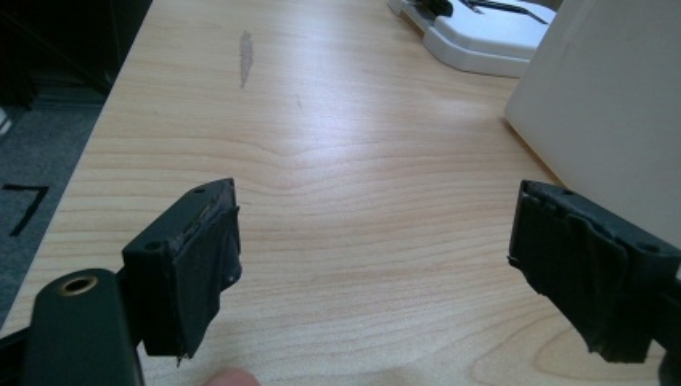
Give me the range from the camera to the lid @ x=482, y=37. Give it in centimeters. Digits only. 30.9
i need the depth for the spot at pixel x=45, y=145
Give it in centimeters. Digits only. 102.0
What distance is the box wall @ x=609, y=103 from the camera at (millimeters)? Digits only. 187
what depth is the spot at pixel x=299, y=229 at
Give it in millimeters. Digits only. 149
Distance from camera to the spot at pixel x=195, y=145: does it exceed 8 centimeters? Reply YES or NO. YES
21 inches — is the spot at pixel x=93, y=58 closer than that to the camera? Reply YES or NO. NO
